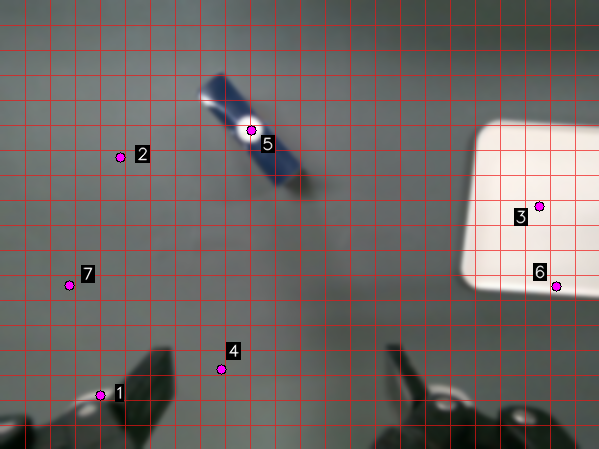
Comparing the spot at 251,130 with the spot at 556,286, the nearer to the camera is the spot at 251,130.
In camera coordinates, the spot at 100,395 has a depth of 62.3 centimetres.
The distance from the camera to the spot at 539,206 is 57.4 centimetres.
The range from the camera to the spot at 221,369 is 61.5 centimetres.
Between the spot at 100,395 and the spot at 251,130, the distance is 52.8 centimetres.
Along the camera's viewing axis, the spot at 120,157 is 58.0 centimetres out.
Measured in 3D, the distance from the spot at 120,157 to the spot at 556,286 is 73.6 centimetres.
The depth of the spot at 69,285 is 60.4 centimetres.
